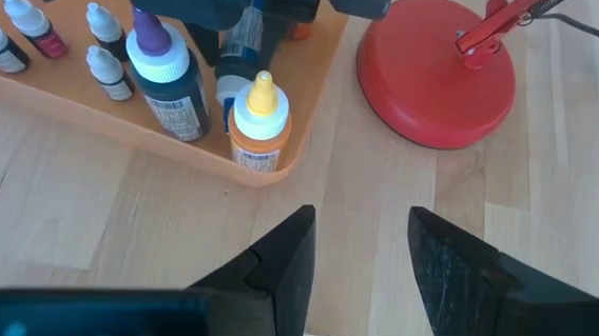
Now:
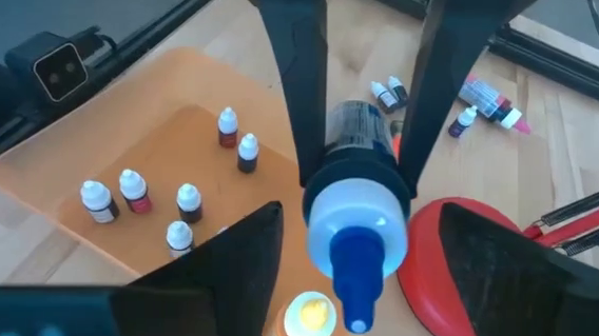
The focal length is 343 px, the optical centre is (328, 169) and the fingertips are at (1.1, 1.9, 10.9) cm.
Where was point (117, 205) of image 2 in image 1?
[20, 47]
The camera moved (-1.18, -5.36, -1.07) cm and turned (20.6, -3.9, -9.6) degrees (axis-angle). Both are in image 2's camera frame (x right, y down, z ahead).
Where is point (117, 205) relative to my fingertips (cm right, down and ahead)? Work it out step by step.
In image 1: (20, 47)
Lens distortion: small
With the camera's turn undone = (20, 47) rotated by (-20.6, 3.9, 9.6) degrees = (92, 137)
Disparity in y = 137 - 205 = -68 px
Pixels from centre = 137 - 169 = -32 px
Depth = (focal length * move down - pixels from centre * move ahead) / disparity = (343 * (-5.36) - (-32) * (-1.07)) / (-68) = (-1838.48 - 34.24) / (-68) = -1872.72 / (-68) = 27.5 cm
Right of the camera ~ -17.1 cm
Down from the camera ~ 2.9 cm
Offset = (right, down, depth) - fingertips = (-17.1, 2.9, 27.5) - (1.1, 1.9, 10.9) = (-18.2, 1.0, 16.6) cm
Between the fingers? no
